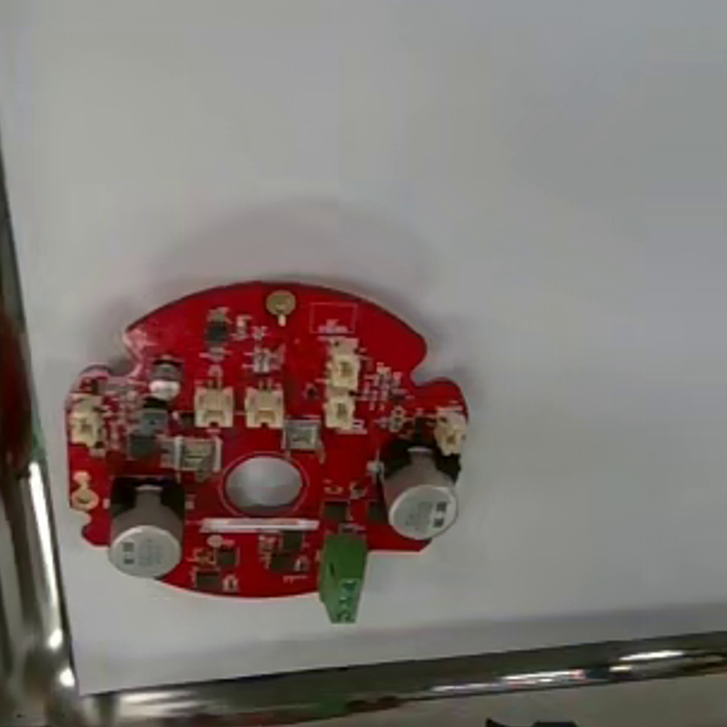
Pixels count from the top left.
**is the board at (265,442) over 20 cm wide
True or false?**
False

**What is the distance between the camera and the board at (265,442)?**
21.6 cm

